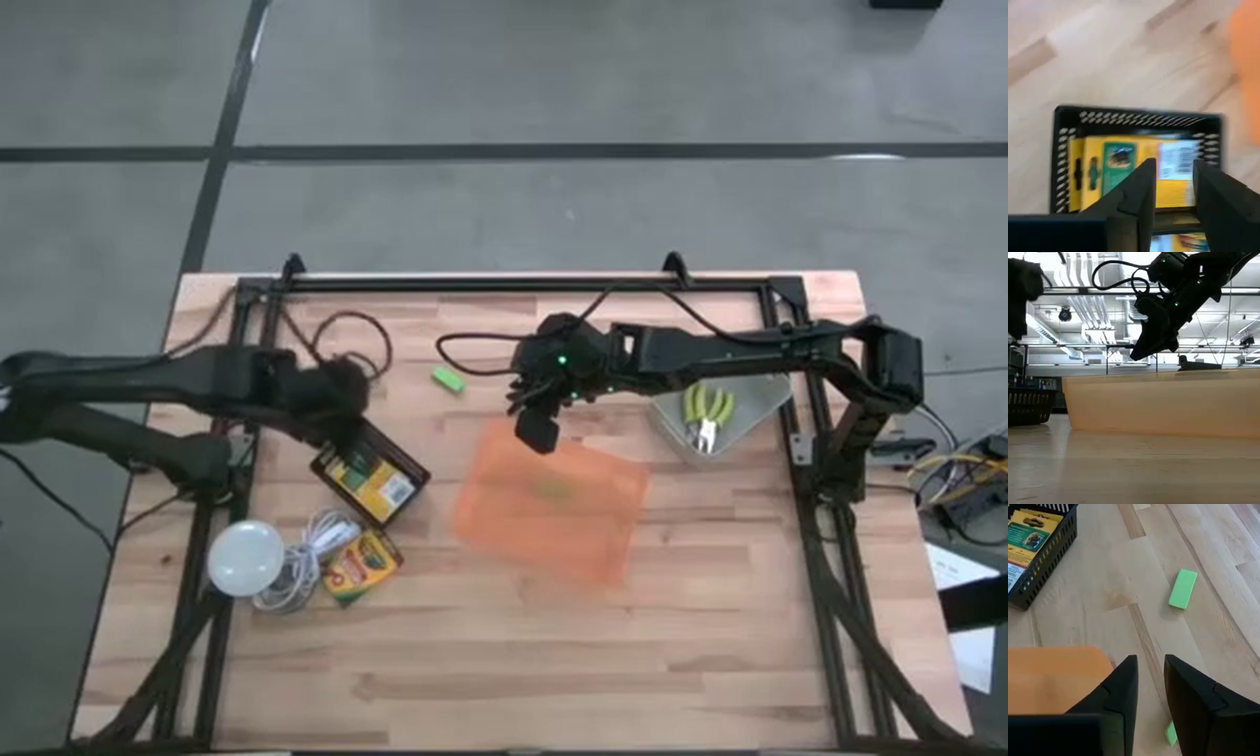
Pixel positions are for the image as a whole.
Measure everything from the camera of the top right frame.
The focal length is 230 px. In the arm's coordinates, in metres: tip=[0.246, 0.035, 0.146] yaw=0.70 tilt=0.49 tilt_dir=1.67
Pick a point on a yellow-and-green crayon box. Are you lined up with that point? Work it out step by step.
Yellow-and-green crayon box: at (1117, 161)
Spot straight below the gripper: (1131, 153)
Error right in the image ≈ -0.013 m
Error up in the image ≈ -0.007 m
Image right, in the arm's axes = (cos(yaw), sin(yaw)) = (cos(0.70), sin(0.70)) = (0.765, 0.644)
Image up, in the arm's axes = (-sin(yaw), cos(yaw)) = (-0.644, 0.765)
Move = error right × image right + error up × image up = -0.013 × (0.765, 0.644) + (-0.007) × (-0.644, 0.765) = (-0.005, -0.014) m
Goal = tip + move = (0.246, 0.035) + (-0.005, -0.014) = (0.241, 0.021) m
Distance to move = √((-0.005)² + (-0.014)²) = 0.015 m
Lined up (within 0.02 m)? 0.015 < 0.02, so yes
